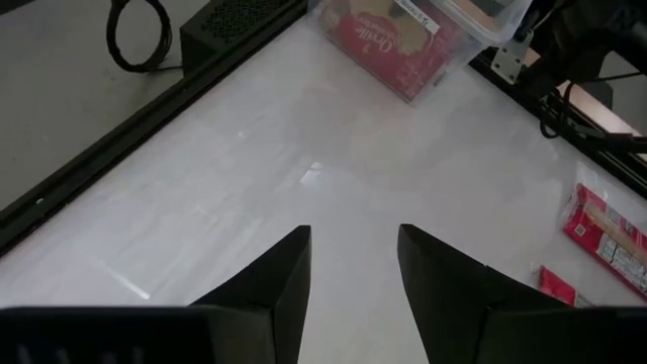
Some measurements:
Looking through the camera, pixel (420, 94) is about 46.0 centimetres away.
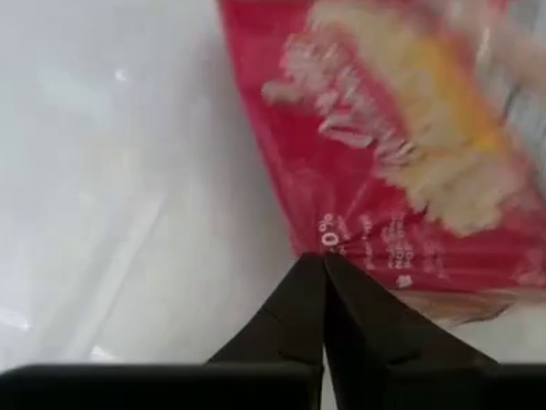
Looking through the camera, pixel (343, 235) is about 12.1 centimetres away.
